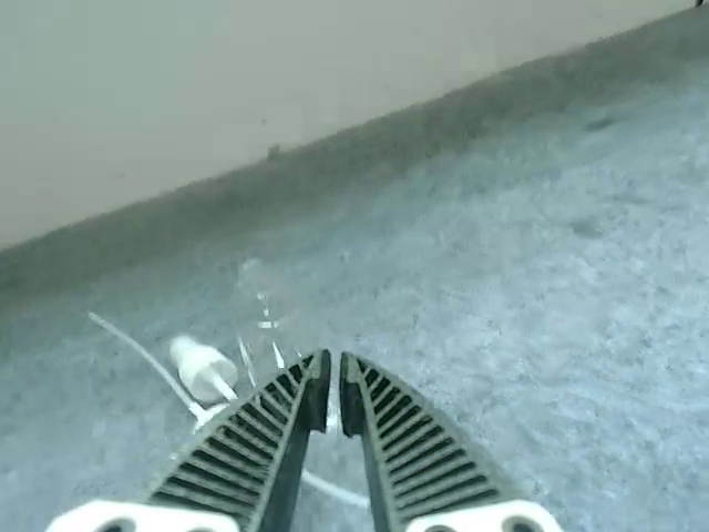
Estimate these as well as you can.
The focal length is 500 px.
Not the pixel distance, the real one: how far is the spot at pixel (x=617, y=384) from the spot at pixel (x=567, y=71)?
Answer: 0.289 m
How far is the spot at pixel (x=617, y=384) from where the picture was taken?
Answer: 0.195 m
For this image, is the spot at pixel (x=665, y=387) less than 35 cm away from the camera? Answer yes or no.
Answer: yes
